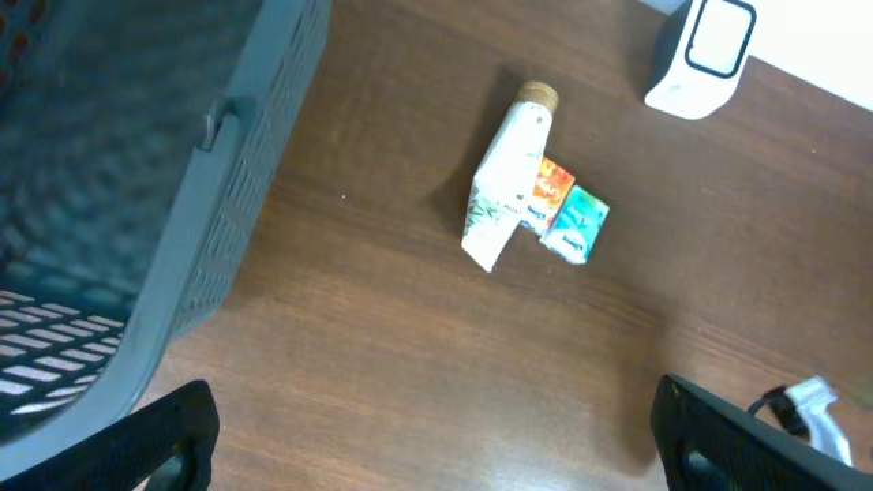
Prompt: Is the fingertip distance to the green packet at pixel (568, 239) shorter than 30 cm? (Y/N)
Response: N

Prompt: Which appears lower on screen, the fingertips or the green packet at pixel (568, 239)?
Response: the fingertips

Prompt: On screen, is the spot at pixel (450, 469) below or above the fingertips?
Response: below

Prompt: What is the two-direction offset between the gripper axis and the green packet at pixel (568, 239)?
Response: right by 14.2 cm, then down by 13.5 cm

